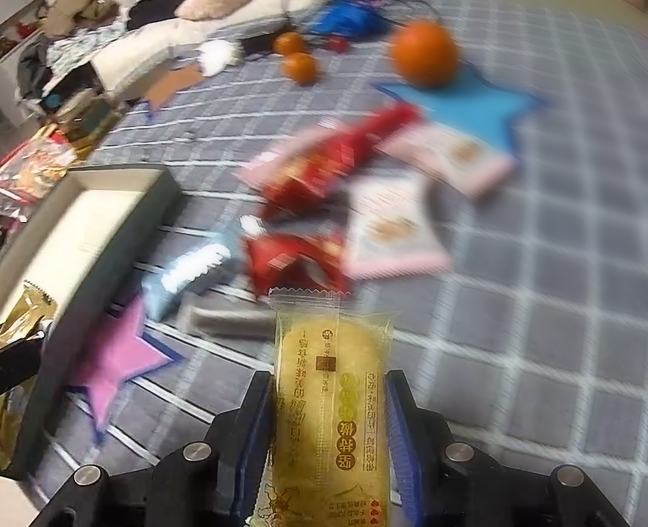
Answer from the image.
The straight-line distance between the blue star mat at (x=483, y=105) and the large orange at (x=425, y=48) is 68 mm.
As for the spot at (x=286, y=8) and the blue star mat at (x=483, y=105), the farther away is the spot at (x=286, y=8).
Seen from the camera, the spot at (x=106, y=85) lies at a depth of 1499 mm.
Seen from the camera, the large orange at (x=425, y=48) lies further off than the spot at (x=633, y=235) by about 92 mm.
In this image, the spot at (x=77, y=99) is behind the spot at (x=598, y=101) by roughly 198 mm.
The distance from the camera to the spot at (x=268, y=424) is 94 mm.
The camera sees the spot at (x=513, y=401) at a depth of 149 mm.
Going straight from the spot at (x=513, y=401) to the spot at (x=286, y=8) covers 1257 mm.
